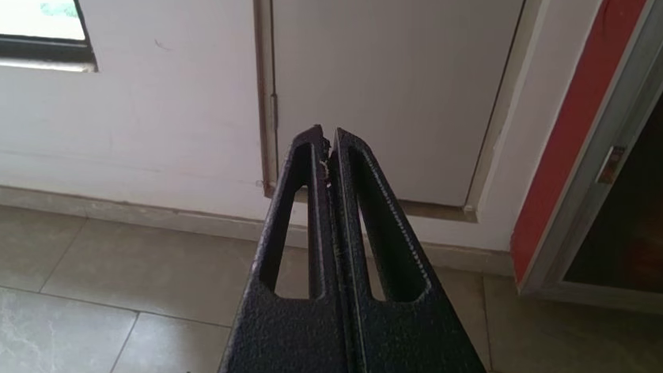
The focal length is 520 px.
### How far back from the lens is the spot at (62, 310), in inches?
about 50.9 inches

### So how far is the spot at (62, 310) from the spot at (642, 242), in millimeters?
about 1352 millimeters

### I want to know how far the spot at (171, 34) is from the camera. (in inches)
about 42.6 inches

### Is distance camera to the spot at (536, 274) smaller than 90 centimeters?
no

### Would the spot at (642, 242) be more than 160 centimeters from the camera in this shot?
no

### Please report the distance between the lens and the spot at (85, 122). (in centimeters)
about 129.0 centimeters

